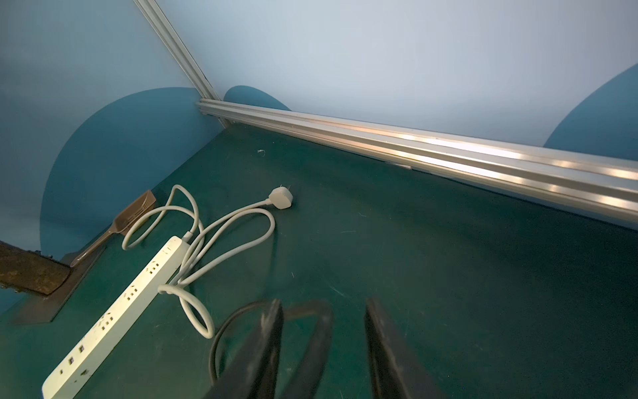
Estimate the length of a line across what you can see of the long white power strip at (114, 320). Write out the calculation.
Physical size ≈ 4.4 cm
Edges: (105, 312), (127, 331)
Size in pixels = sqrt((127 - 105)^2 + (331 - 312)^2) = 29 px
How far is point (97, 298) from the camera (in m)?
0.42
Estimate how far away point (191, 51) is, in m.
0.61
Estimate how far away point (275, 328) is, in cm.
9.0
